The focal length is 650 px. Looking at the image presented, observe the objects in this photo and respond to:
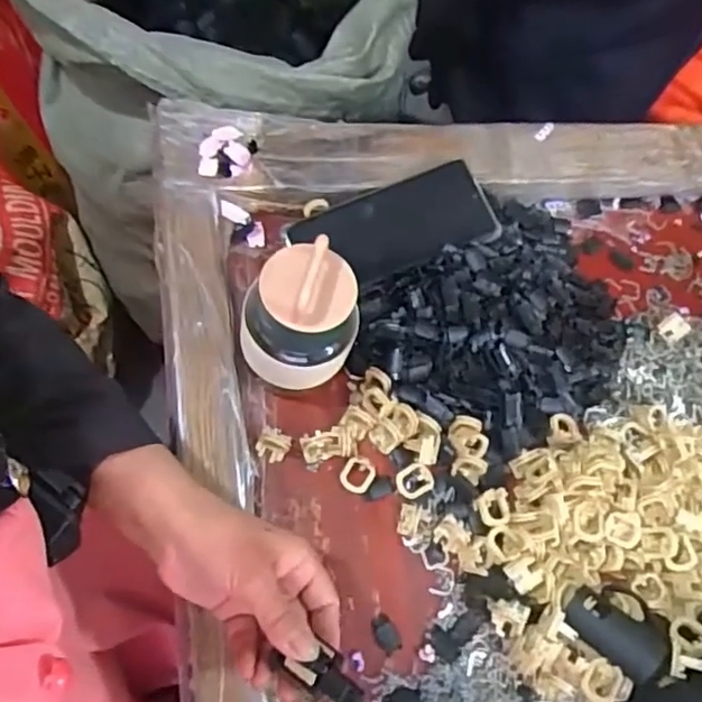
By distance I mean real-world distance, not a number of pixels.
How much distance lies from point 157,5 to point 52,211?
31.0 centimetres

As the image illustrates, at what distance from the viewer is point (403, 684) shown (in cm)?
42.4

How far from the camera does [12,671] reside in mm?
256

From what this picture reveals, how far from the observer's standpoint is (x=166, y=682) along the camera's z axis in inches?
21.13

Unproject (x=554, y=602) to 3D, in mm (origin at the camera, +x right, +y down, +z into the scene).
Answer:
(137, 170, 440)

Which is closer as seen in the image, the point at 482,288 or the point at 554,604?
the point at 554,604

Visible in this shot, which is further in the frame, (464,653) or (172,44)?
(172,44)

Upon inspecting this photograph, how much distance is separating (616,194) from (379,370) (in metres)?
0.304

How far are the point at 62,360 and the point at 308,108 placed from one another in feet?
1.184

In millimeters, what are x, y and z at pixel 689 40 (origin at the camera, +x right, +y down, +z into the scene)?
(326, -299, 630)

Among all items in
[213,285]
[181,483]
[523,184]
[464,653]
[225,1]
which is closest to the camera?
[181,483]

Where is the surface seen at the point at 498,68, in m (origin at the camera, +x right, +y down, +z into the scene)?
(0.184, -0.353, 0.817)

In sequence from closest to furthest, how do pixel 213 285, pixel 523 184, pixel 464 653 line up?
pixel 464 653 < pixel 213 285 < pixel 523 184

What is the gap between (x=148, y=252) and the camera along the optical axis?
81.7 cm

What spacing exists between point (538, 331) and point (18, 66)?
74.3 cm

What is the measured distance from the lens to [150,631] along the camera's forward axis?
1.569 ft

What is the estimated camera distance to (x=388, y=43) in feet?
2.056

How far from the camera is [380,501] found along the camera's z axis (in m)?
0.472

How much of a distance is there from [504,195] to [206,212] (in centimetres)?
25.6

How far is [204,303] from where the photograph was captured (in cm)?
48.8

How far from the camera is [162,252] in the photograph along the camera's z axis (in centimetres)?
52.0

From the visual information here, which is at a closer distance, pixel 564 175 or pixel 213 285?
pixel 213 285

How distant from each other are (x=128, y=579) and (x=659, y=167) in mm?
572
